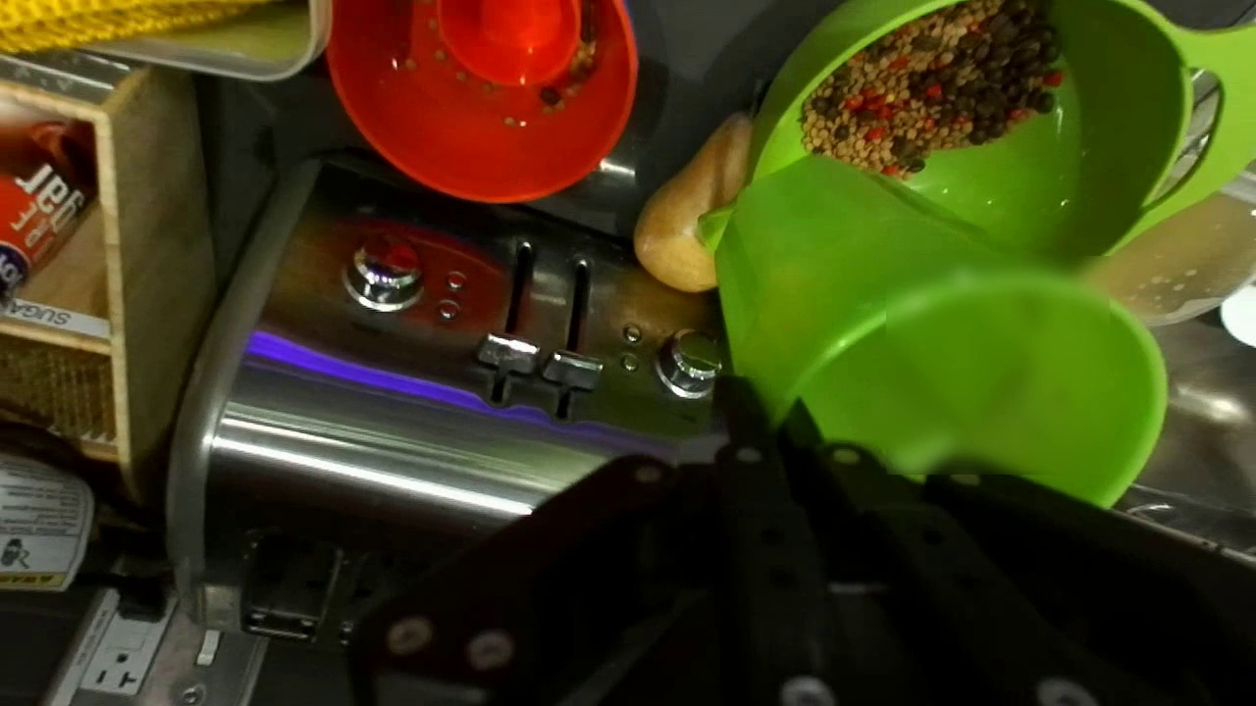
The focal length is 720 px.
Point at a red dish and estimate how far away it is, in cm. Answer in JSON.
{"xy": [498, 148], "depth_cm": 39.1}
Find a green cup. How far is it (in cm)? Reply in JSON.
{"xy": [948, 354], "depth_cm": 20.4}
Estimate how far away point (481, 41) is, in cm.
34.5
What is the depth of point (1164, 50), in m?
0.282
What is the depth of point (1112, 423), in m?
0.164
